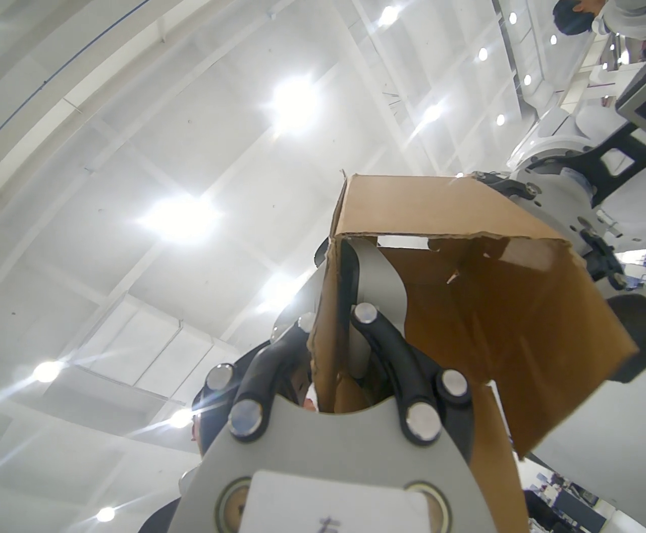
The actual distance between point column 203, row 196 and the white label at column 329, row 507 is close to 14 feet.
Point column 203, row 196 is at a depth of 12 feet.
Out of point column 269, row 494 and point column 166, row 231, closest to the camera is point column 269, row 494.
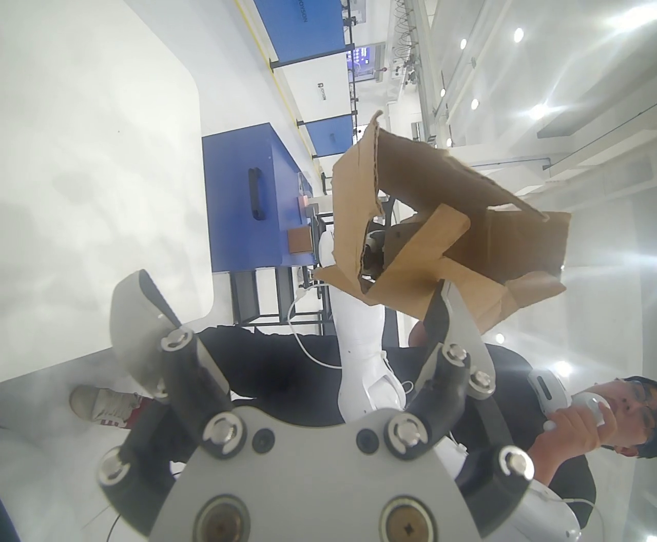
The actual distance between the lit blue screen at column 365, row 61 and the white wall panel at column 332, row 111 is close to 8 feet.
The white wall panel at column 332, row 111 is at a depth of 14 feet.
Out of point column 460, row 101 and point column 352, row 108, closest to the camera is point column 352, row 108.
